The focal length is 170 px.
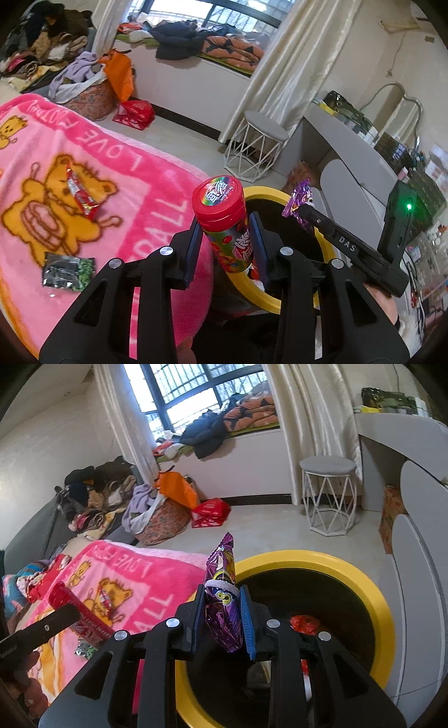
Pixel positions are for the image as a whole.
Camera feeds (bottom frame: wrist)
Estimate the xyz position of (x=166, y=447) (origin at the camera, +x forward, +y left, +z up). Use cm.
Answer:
(160.4, 63.6, 111.9)

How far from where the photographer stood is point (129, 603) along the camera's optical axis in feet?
1.005

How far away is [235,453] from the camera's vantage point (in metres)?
1.267

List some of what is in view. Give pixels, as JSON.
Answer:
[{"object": "window ledge", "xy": [256, 429]}, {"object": "white desk", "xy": [400, 429]}]

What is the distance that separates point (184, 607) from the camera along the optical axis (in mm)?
93

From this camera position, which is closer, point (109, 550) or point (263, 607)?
point (263, 607)

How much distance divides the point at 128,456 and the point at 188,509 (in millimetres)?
970

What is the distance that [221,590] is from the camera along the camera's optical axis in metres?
0.111

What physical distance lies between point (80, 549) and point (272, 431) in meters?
1.618

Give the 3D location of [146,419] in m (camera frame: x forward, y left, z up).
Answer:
(1.605, 0.992, 1.672)

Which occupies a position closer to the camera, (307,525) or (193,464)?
(307,525)

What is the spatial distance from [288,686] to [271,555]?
0.729ft

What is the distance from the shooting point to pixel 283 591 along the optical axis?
10.18 inches

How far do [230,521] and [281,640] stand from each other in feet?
4.676

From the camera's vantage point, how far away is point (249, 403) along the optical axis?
93.0cm

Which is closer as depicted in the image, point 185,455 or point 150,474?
point 185,455

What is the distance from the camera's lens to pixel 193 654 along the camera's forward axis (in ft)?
0.211

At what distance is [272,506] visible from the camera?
4.655ft
